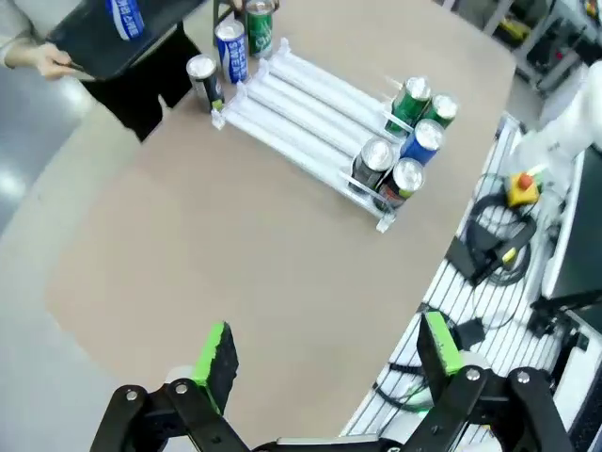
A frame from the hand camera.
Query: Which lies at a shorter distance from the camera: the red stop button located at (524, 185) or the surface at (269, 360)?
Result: the surface at (269, 360)
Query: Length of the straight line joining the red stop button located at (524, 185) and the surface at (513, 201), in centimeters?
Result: around 5.4 centimeters
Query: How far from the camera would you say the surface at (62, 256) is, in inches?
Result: around 21.2 inches
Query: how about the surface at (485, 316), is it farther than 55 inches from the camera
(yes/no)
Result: no
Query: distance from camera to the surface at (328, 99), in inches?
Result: around 25.6 inches
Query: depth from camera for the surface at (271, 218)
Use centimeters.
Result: around 58.8 centimeters
